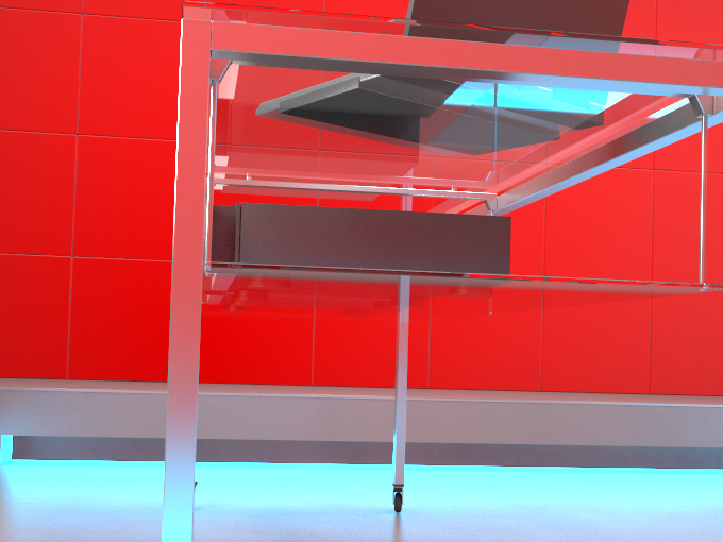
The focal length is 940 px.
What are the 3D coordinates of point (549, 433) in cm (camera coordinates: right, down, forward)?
(65, 56, 326)

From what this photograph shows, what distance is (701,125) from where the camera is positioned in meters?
1.01

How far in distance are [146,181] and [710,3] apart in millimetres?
2653

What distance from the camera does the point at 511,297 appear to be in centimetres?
116

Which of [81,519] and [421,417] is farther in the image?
[421,417]

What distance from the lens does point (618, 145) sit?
1174 millimetres

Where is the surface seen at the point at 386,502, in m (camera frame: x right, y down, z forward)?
(0.07, 0.62, 2.51)

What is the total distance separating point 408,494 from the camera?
2.66 m

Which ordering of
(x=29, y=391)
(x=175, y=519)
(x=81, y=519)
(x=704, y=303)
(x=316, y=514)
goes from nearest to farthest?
(x=175, y=519) < (x=81, y=519) < (x=316, y=514) < (x=29, y=391) < (x=704, y=303)

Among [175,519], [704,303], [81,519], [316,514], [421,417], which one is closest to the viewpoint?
[175,519]

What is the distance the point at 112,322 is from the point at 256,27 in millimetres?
3174

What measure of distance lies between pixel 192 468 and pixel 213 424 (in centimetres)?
235

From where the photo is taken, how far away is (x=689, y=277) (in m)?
4.26

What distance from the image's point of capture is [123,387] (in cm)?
327

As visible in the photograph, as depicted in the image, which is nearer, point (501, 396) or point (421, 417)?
point (421, 417)

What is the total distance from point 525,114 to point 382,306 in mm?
480

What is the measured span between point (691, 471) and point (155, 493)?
6.61ft

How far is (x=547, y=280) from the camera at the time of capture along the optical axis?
2.97ft

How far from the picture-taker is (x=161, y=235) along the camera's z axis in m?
3.87

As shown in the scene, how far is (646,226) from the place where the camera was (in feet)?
13.9

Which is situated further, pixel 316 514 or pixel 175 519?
pixel 316 514

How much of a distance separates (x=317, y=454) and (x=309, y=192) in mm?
1793

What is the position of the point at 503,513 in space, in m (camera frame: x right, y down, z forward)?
(0.36, 0.62, 2.39)
